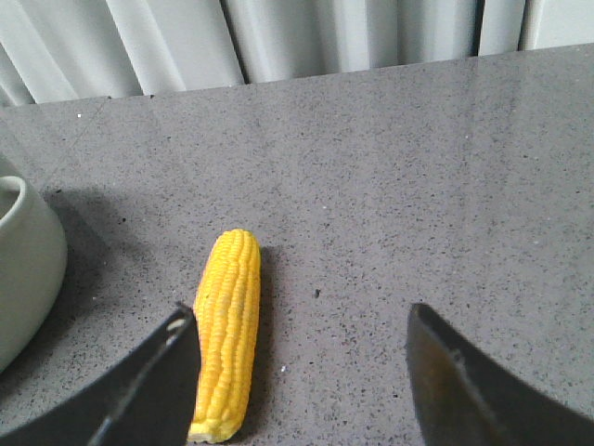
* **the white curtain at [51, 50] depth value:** 62.2 cm
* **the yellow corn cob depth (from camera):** 31.2 cm
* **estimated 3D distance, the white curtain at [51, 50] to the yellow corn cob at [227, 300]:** 50.7 cm
